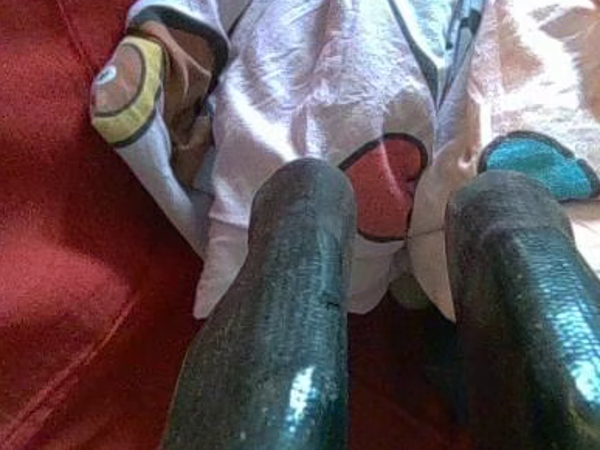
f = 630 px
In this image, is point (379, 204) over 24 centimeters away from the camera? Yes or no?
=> yes
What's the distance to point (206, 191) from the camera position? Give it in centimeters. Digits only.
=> 35.2
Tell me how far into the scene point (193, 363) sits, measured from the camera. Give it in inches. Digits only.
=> 2.6
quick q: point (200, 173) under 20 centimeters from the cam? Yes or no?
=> no
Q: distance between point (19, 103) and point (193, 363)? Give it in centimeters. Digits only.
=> 24.1
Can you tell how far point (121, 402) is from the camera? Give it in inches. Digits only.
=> 13.8
